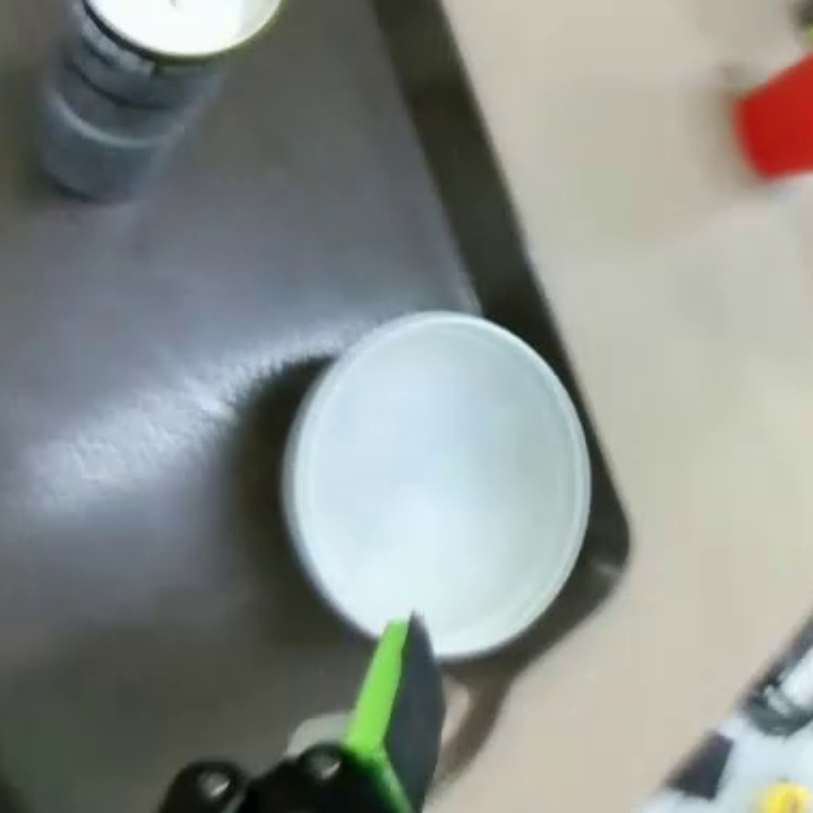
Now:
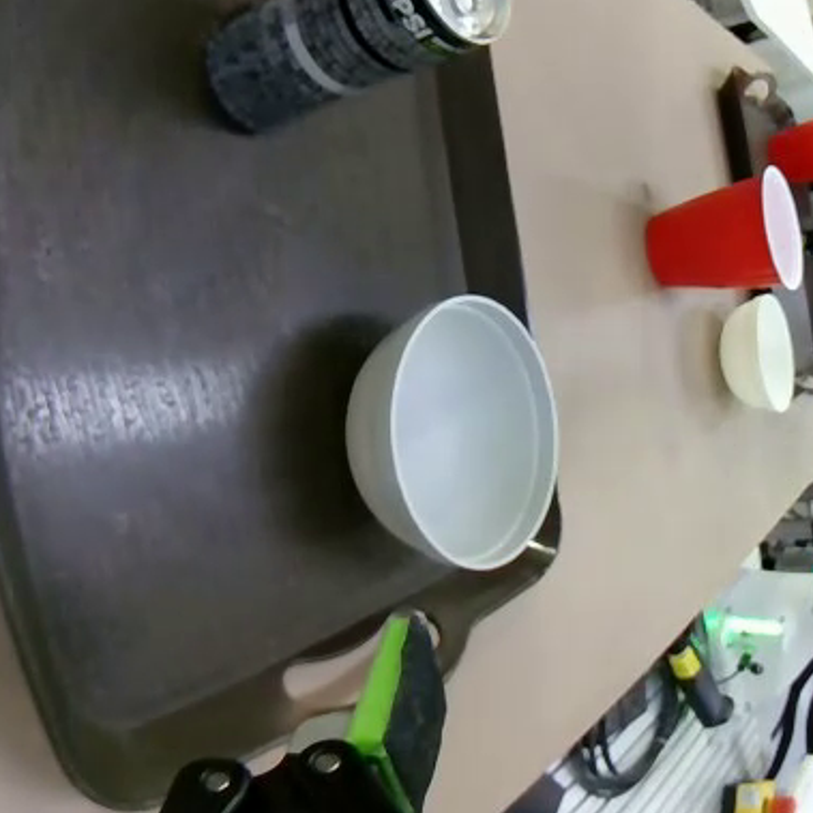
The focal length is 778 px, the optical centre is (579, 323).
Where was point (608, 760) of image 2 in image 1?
[782, 697]
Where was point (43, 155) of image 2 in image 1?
out of view
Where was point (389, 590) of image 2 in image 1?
hidden
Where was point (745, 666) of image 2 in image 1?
out of view
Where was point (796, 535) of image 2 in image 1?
out of view
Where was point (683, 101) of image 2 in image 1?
out of view
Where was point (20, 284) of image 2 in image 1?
out of view
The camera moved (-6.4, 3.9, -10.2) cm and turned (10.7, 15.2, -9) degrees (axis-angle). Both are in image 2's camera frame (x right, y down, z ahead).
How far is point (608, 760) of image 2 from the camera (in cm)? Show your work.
Same point in image 1: (782, 697)
Lens distortion: too large to triangulate
Depth ≈ 69.4 cm
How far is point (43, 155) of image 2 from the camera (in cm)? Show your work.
Same point in image 1: out of view, so can't triangulate
Depth ≈ 20.5 cm
